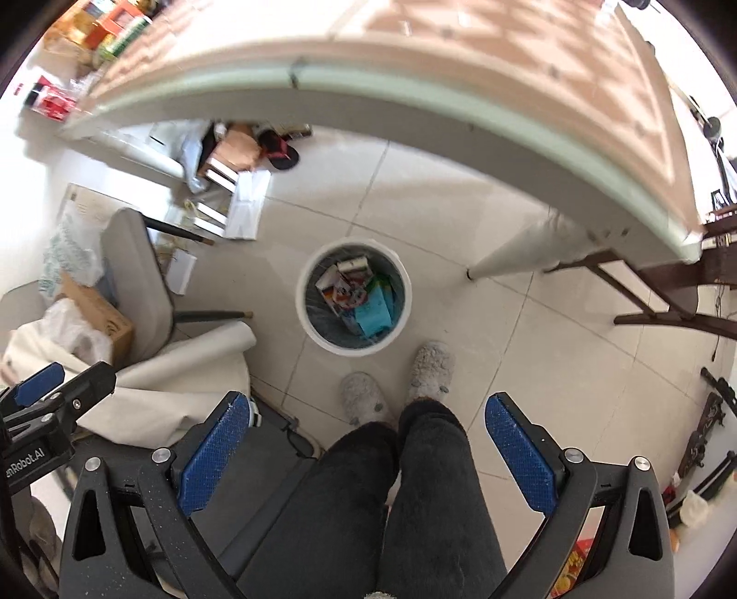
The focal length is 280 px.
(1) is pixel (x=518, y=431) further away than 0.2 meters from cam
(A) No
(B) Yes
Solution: A
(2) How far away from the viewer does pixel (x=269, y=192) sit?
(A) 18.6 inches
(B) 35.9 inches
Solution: B
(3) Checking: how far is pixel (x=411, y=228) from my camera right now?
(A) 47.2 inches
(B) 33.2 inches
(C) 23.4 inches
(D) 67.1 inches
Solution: B
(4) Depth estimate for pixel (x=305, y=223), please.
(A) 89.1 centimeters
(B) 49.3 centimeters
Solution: A
